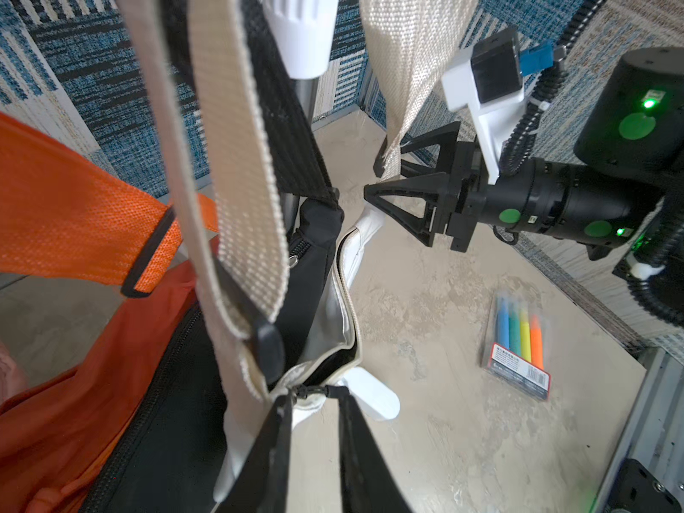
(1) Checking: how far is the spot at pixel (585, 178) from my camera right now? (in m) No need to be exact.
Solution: It's about 0.23m away.
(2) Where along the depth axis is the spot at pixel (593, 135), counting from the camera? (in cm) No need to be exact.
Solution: Somewhere near 21cm.
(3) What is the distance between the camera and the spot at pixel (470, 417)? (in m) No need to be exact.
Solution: It's 0.43m away.
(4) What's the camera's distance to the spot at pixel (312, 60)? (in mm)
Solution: Looks like 102mm.
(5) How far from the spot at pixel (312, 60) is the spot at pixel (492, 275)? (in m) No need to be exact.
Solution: Estimated: 0.54m.
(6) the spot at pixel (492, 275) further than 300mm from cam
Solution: Yes.
